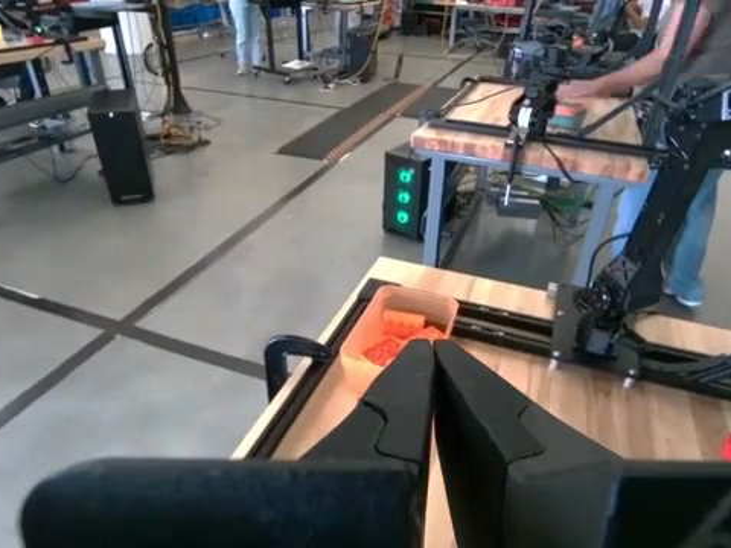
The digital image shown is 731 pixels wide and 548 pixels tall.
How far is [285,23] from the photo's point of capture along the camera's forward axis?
21.378ft

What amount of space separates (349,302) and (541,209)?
2367 mm

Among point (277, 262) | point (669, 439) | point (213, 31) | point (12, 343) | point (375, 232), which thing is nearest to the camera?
point (669, 439)

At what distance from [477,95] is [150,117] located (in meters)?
3.400

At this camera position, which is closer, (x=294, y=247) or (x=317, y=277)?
(x=317, y=277)

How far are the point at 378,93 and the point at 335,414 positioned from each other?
5470mm

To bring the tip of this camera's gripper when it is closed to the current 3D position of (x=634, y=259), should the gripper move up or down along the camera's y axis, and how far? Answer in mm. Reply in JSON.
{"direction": "up", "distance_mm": 40}

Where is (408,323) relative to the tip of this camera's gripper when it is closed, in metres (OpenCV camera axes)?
(0.052, 0.057, 0.662)

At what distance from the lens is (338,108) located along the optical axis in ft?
16.953

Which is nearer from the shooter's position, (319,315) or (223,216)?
(319,315)

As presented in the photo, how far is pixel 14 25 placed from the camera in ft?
10.916

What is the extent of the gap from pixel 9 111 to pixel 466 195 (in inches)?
108.88

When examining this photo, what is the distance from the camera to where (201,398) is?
1839 mm

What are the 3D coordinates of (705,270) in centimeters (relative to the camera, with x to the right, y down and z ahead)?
(185.1, -2.1, 255.9)

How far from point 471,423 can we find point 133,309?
2466mm

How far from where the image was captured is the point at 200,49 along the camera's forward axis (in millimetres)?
6644

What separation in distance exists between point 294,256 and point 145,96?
3.000 m

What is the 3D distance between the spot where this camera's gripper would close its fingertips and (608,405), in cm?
65.4

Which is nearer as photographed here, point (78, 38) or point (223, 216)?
point (223, 216)

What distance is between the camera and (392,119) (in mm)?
4829

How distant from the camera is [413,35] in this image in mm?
7161

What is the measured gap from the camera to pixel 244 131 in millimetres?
4537

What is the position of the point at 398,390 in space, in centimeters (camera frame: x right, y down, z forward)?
(0.5, 1.9, 7.8)

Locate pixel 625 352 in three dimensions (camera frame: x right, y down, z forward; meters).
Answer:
(0.386, 0.117, 0.708)

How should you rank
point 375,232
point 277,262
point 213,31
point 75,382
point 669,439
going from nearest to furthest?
point 669,439 < point 75,382 < point 277,262 < point 375,232 < point 213,31

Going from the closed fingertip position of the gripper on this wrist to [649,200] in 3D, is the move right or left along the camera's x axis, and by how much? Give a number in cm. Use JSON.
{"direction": "right", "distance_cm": 34.1}

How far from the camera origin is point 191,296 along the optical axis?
2.390 metres
